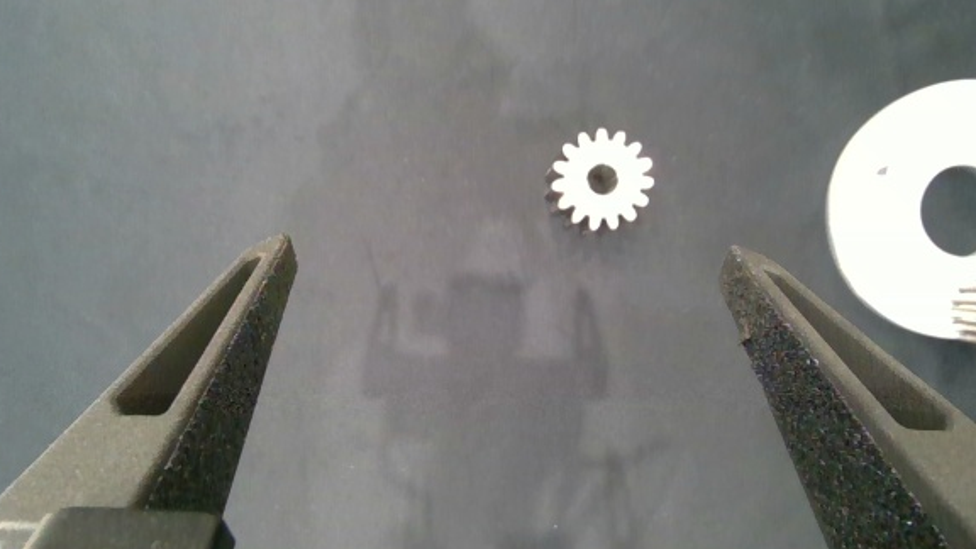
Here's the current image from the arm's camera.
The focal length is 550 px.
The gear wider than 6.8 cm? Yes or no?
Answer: no
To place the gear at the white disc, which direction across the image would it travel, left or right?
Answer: right
